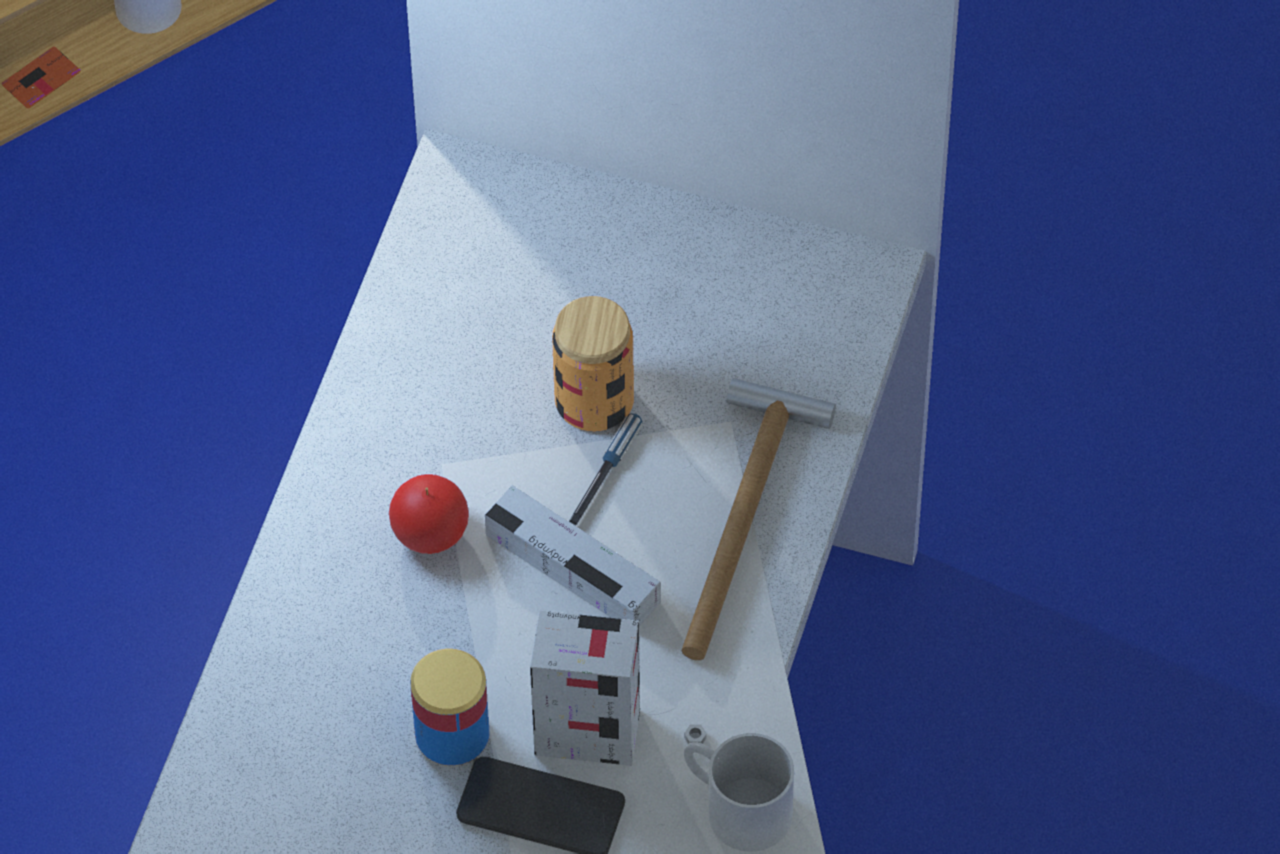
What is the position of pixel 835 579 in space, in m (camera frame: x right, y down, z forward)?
(0.226, 0.177, 5.739)

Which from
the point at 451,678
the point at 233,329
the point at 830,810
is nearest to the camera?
the point at 451,678

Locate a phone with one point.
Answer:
(540,807)

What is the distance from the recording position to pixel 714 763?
479.9 centimetres

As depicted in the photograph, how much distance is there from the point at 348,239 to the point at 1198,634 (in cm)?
114.2

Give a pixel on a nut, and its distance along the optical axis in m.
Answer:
(695, 730), 4.903 m

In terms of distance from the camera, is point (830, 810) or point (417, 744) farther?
point (830, 810)

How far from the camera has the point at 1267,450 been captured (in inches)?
229.60

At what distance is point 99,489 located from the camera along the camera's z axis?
5814 millimetres

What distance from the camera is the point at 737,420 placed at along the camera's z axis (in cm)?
510.9

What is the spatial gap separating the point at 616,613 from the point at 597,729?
17.0 cm

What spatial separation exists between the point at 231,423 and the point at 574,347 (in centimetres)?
96.8

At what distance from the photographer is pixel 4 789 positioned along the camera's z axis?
5.595 m

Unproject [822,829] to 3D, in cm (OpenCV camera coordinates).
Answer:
(20.5, 45.2, 555.9)

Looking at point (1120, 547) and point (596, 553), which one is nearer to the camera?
point (596, 553)

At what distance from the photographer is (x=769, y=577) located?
16.421 feet

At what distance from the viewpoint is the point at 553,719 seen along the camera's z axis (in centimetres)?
482.8

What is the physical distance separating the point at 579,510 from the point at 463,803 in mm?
353

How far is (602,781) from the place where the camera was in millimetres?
4877
